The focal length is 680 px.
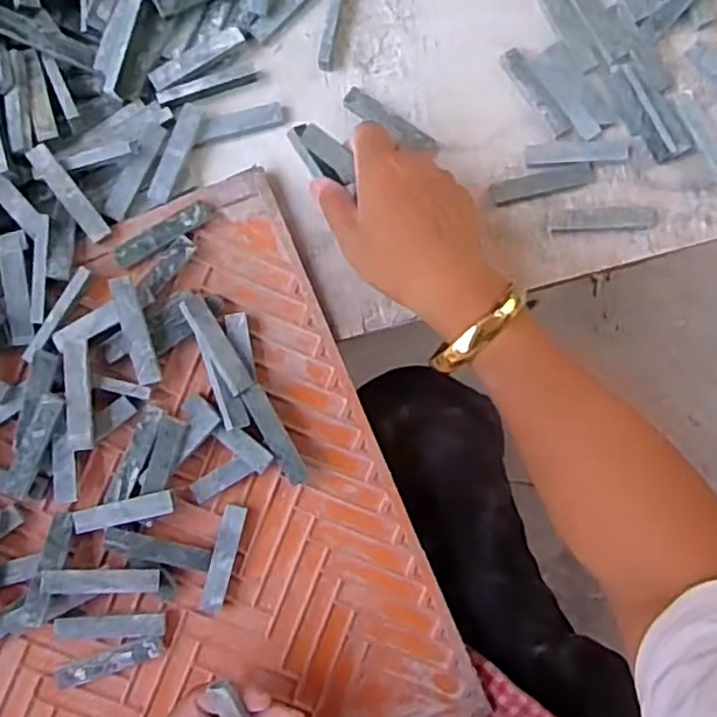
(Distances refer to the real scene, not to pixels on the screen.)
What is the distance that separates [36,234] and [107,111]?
8.9 centimetres

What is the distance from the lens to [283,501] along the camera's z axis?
0.416m

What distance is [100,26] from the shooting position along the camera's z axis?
1.358 ft

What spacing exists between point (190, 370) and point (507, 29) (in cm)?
29.4

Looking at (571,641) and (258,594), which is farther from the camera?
(571,641)

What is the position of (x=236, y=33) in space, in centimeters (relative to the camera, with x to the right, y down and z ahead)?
(-7.6, -20.2, 42.3)

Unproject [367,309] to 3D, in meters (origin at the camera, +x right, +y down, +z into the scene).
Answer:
(0.006, -0.031, 0.427)

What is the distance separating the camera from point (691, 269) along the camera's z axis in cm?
86.4

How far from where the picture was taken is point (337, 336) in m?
0.425

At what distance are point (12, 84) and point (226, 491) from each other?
269 millimetres

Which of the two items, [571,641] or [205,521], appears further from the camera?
[571,641]

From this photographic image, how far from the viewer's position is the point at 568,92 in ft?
1.383

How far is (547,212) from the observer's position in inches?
16.63

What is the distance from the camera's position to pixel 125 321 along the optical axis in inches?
15.46

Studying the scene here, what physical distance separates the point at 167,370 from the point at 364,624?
0.638ft

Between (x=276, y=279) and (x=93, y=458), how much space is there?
0.154m

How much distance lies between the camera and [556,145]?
0.424 meters

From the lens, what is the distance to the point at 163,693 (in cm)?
40.6

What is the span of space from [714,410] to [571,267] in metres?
0.562

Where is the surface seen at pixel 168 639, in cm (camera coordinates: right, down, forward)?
(-11.2, 16.5, 40.3)
